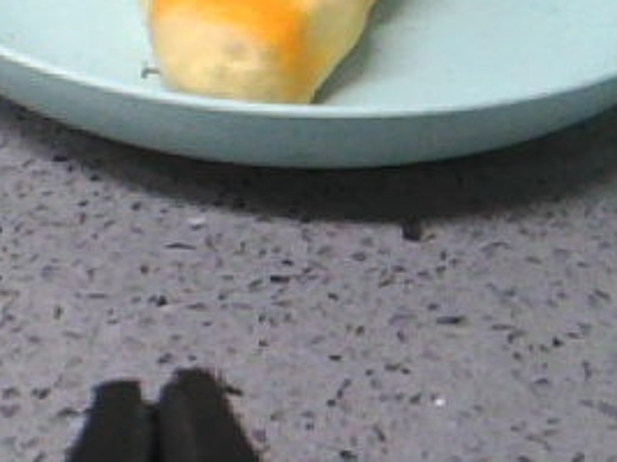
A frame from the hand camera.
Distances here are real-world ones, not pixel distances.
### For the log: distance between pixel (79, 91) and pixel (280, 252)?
Approx. 4.4 cm.

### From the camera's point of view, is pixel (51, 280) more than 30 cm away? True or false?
False.

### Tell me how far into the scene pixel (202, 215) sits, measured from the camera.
Approx. 20.1 cm.

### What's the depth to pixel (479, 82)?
Approx. 23.5 cm.

